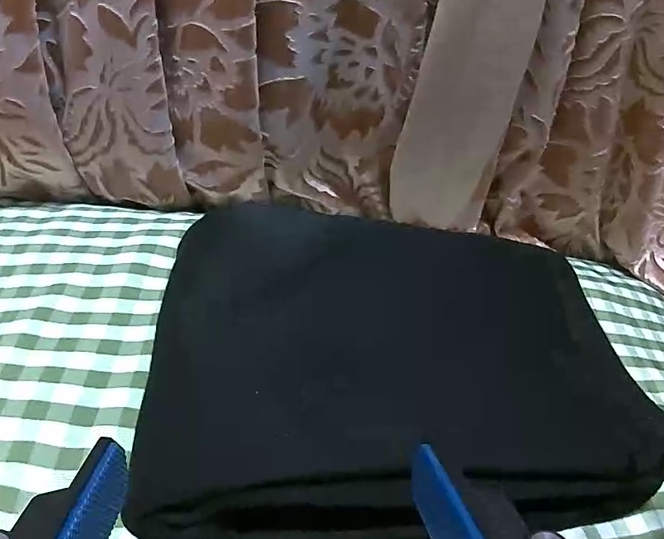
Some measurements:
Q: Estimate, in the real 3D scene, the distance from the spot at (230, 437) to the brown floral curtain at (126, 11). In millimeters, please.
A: approx. 323 mm
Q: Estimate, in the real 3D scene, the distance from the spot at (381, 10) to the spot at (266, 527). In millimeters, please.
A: approx. 356 mm
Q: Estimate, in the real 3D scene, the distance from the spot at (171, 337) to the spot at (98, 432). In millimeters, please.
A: approx. 67 mm
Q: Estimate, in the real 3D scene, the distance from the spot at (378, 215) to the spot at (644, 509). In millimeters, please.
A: approx. 360 mm
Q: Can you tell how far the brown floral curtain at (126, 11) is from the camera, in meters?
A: approx. 0.319 m
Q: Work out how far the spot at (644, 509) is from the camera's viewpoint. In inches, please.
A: approx. 9.5 in
